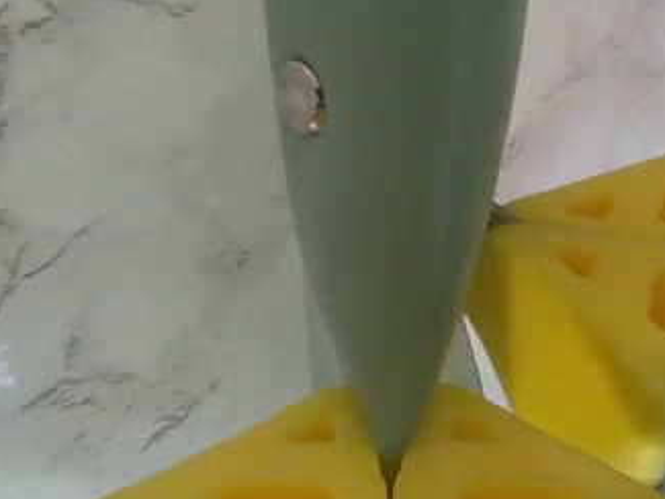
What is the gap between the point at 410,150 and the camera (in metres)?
0.069

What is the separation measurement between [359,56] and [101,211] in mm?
73

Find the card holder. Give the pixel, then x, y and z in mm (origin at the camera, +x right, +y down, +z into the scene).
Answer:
(395, 152), at (6, -8, 69)

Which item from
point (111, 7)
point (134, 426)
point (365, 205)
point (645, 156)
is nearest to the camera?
point (365, 205)

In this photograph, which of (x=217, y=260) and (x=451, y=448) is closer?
(x=451, y=448)

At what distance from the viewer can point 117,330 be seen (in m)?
0.135

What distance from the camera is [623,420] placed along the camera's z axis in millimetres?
84

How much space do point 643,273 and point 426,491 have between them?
42mm

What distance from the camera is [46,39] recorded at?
11.4 cm

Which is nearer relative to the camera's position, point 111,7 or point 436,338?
point 436,338

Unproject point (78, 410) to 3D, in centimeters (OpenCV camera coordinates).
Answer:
(-4.1, 2.6, 13.4)

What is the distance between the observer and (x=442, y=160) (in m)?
0.070

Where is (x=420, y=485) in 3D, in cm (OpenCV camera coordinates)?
(0.8, 2.0, 7.0)

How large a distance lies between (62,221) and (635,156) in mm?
165

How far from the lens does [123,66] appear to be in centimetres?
12.3

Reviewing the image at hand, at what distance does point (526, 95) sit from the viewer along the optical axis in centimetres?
18.5

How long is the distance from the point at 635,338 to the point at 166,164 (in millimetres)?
79

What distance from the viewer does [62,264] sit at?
0.125 m
